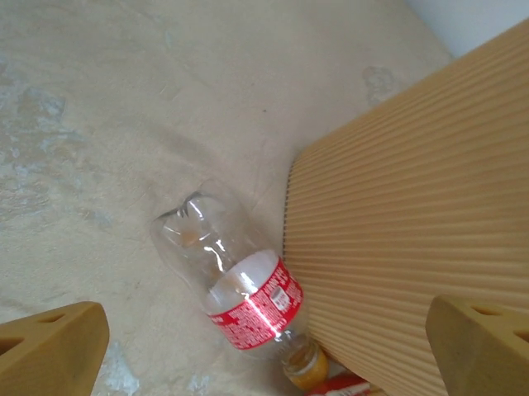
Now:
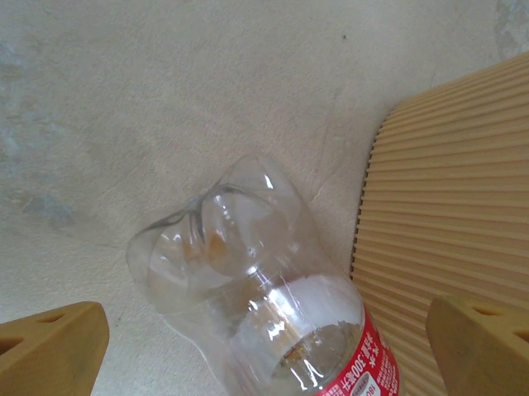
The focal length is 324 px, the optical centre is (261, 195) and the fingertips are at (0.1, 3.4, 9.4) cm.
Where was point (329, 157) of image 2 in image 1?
[262, 182]
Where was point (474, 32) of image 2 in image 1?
[352, 100]
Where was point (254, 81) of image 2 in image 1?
[211, 140]
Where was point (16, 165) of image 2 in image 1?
[80, 194]
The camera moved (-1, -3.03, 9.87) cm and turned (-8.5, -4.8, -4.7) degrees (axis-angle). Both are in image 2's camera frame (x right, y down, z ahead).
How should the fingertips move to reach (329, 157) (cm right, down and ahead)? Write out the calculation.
Match in image 1: (262, 182)
Lens distortion: small
Corrected for the turn = (262, 182) rotated by (8.5, 4.8, 4.7) degrees = (293, 134)
Disparity in x = 293 − 329 = -36 px
Pixels from centre = 293 − 261 = 32 px
Depth = (focal length × move right − pixels from centre × move ahead) / disparity = (324 × (-1) − 32 × 9.87) / (-36) = (-324 − 315.84) / (-36) = -639.84 / (-36) = 17.8 cm
Right of the camera = (x − centre x) × depth / focal length = (329 − 261) × 17.8 / 324 = 3.7 cm
Down from the camera = (y − centre y) × depth / focal length = (157 − 195) × 17.8 / 324 = -2.1 cm
From the fingertips = (right, down, depth) − fingertips = (3.7, -2.1, 17.8) − (0.1, 3.4, 9.4) = (3.6, -5.5, 8.4) cm
Is that point where the fingertips would close? no
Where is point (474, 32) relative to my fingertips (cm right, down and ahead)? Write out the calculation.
Match in image 1: (352, 100)
Lens distortion: small
Corrected for the turn = (352, 100) rotated by (8.5, 4.8, 4.7) degrees = (399, 51)
Disparity in x = 399 − 474 = -75 px
Pixels from centre = 399 − 261 = 138 px
Depth = (focal length × move right − pixels from centre × move ahead) / disparity = (324 × (-1) − 138 × 9.87) / (-75) = (-324 − 1362.06) / (-75) = -1686.06 / (-75) = 22.5 cm
Right of the camera ≈ 15.1 cm
Down from the camera ≈ -11.6 cm
From the fingertips = (right, down, depth) − fingertips = (15.1, -11.6, 22.5) − (0.1, 3.4, 9.4) = (15.0, -15.0, 13.1) cm
Is that point where the fingertips would close? no
